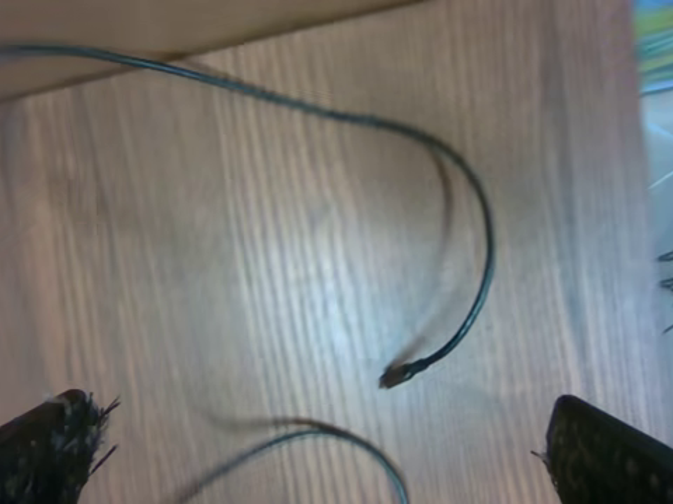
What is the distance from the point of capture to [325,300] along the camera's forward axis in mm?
305

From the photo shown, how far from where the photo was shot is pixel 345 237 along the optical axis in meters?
0.30

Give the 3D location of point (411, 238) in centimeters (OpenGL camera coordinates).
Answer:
(4.8, 0.9, -29.3)

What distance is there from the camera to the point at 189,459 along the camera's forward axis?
1.093ft

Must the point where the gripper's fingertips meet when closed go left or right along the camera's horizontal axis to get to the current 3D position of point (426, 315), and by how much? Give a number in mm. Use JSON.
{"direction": "right", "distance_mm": 60}

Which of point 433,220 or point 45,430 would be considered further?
point 433,220

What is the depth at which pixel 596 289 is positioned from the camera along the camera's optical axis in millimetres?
284

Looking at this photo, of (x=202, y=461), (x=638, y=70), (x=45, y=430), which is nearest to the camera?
(x=45, y=430)

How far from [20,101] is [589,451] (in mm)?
376

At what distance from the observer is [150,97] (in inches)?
11.80

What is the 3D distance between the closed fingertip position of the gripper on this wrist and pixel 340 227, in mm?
208

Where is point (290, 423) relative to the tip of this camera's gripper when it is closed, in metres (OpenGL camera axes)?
(-0.030, -0.086, -0.225)

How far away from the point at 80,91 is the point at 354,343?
25.1cm

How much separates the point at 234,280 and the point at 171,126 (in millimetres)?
111

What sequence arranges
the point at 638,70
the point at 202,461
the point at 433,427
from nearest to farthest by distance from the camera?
the point at 638,70 < the point at 433,427 < the point at 202,461

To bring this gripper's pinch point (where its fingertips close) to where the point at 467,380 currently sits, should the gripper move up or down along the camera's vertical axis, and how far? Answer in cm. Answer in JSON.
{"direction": "down", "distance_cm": 5.0}

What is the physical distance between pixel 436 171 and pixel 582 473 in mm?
222

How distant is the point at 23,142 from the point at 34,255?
0.266ft

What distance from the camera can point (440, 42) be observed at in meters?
0.28

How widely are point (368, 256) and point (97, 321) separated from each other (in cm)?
20.2

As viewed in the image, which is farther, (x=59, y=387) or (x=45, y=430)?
(x=59, y=387)

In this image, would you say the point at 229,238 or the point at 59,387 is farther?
the point at 59,387

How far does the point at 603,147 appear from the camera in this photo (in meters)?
0.27

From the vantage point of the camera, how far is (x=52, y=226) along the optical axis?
0.32 metres

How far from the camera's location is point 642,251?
279mm

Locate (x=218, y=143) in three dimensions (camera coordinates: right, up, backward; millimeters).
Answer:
(-78, 72, -299)

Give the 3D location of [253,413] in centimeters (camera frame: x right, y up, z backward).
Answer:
(-5.9, -11.5, -32.2)
